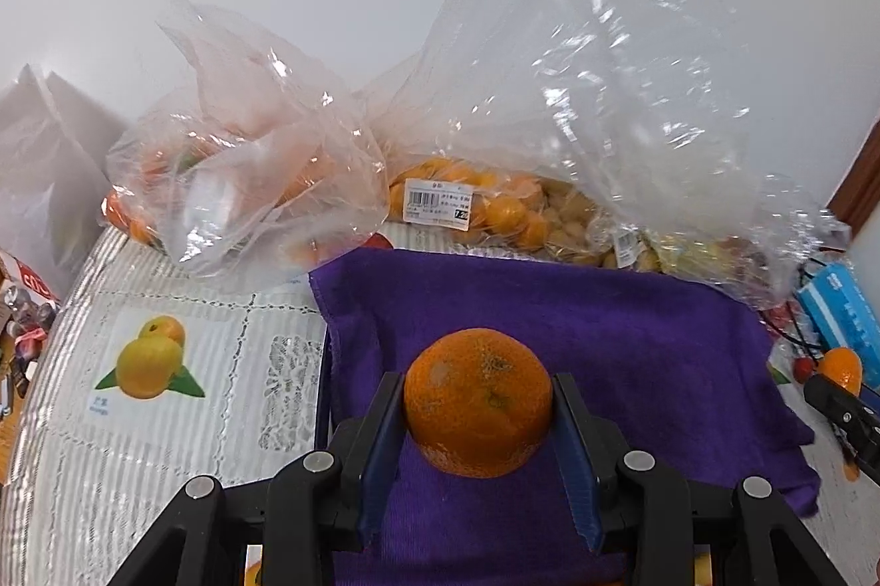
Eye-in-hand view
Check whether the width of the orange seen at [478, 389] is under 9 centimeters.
yes

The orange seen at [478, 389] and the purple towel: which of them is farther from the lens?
The purple towel is further.

